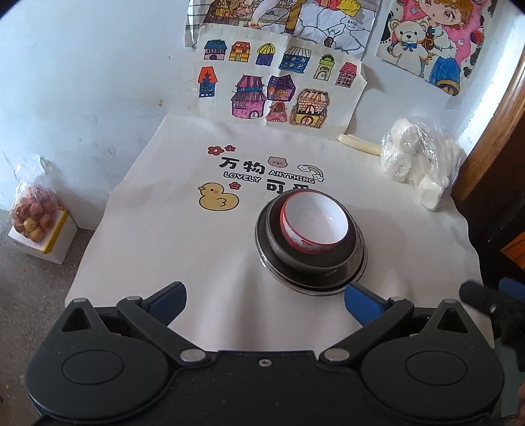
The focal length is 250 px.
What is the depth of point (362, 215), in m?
0.421
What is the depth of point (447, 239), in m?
0.425
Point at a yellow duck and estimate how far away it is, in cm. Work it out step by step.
Pixel: (214, 199)
Endpoints: (201, 196), (237, 196)
Size in the image = 237 - 201 = 36 px
Real size: about 5.8 cm
Distance = focal length * real size / size in the image = 250 * 5.8 / 36 = 40.3 cm
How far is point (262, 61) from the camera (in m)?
0.428
